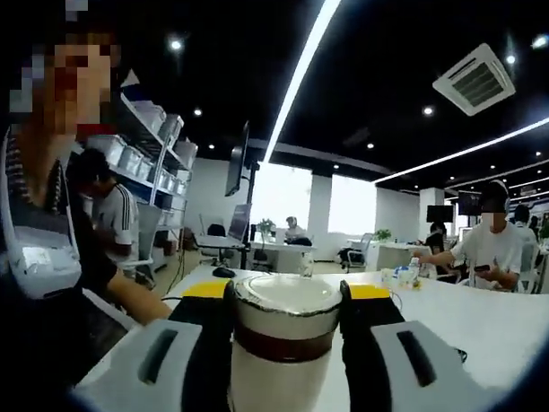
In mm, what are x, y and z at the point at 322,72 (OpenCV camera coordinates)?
(607, -1736, 1955)

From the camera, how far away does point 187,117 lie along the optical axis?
3270mm

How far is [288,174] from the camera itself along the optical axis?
15.896 feet

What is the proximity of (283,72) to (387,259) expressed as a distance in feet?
11.778

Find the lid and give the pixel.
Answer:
(286,302)

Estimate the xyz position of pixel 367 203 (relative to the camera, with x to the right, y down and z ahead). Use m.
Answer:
(2.605, -0.056, 4.876)

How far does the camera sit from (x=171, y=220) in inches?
120.21

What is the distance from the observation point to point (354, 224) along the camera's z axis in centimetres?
473.7

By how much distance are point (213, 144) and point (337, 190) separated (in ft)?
11.309

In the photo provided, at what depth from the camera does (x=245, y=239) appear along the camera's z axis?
1.107 metres

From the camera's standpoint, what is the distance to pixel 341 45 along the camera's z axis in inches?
56.46

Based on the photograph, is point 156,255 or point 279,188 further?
point 279,188

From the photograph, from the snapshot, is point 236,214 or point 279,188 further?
point 279,188

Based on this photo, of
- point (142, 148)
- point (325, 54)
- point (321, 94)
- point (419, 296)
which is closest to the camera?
point (419, 296)

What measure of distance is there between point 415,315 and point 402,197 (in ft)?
18.519

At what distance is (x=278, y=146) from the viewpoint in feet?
13.298

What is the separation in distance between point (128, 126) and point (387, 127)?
3.846 meters

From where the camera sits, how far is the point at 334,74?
1950 mm
